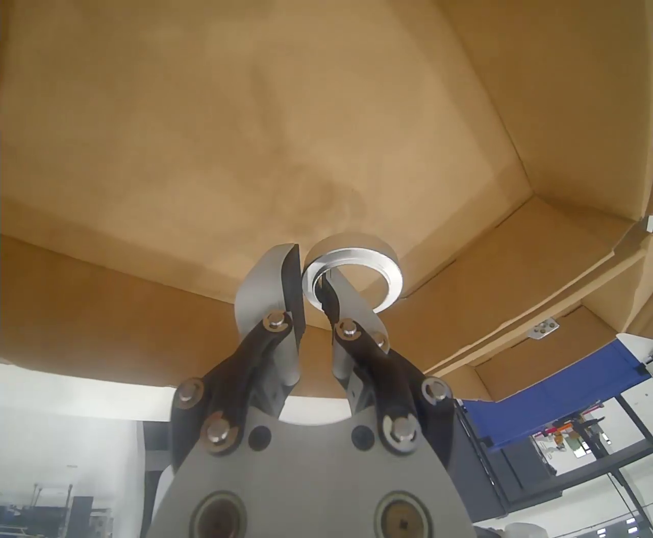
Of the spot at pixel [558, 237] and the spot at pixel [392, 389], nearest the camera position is the spot at pixel [392, 389].
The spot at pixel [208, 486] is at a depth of 50 mm.
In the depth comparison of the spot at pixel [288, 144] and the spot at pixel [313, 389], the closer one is the spot at pixel [288, 144].
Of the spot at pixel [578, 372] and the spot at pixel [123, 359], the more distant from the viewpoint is the spot at pixel [578, 372].
